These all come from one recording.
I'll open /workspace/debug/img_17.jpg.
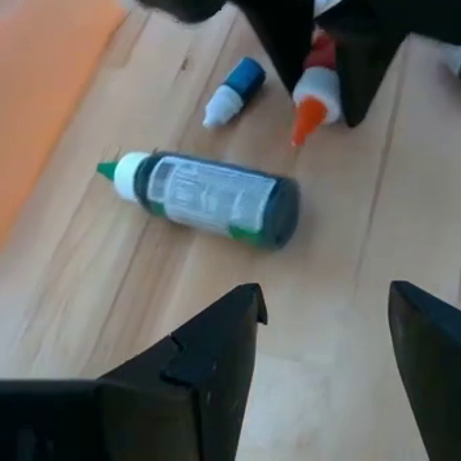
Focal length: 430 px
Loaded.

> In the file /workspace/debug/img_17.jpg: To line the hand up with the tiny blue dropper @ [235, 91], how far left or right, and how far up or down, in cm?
left by 4.1 centimeters, up by 4.7 centimeters
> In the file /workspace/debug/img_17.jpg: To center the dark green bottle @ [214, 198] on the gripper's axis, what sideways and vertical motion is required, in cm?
left by 4.3 centimeters, up by 0.3 centimeters
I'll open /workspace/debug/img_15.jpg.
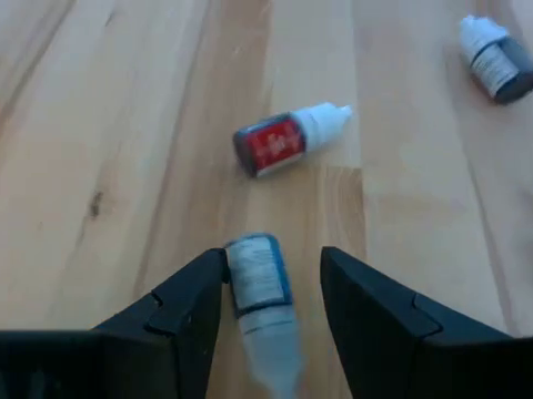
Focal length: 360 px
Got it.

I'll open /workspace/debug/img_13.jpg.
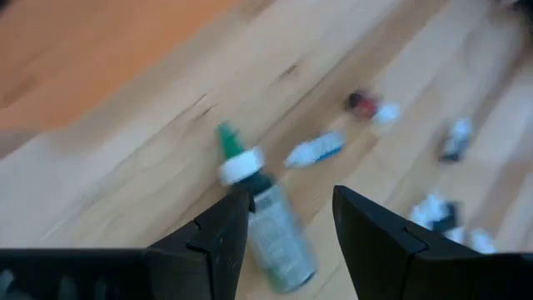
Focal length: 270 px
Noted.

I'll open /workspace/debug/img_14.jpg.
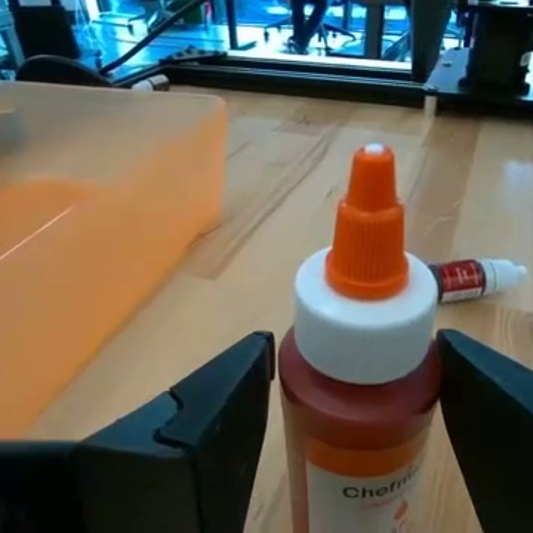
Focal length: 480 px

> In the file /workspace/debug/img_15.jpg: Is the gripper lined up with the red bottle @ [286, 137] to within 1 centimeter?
no
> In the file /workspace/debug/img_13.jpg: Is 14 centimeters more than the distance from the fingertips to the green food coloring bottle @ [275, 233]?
yes
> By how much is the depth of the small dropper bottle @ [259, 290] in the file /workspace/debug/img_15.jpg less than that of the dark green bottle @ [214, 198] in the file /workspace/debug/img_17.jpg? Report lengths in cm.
8.7 centimeters
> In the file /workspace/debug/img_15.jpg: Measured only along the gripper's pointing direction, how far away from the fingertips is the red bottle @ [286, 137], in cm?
3.7 centimeters
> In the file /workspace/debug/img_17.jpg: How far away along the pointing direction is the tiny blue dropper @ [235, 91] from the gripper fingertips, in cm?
16.0 centimeters
